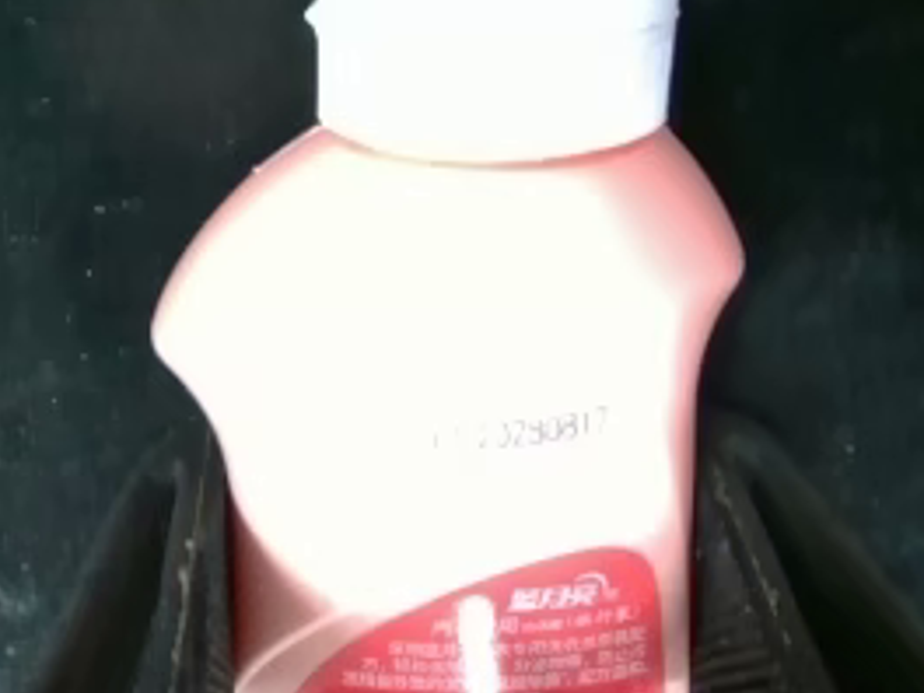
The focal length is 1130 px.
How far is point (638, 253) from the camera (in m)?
0.093
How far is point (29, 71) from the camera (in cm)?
10.3
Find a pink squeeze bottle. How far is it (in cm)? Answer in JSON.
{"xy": [449, 292], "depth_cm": 9.1}
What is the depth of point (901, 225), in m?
0.114
